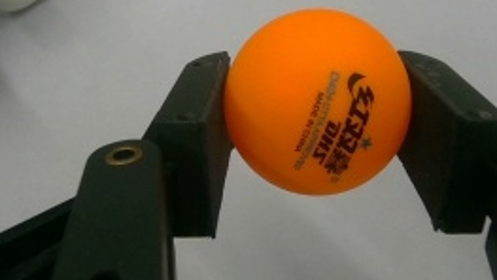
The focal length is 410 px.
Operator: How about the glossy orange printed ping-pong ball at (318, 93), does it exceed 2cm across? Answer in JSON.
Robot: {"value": true}
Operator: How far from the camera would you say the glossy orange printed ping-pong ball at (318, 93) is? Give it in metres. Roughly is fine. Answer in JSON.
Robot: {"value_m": 0.08}
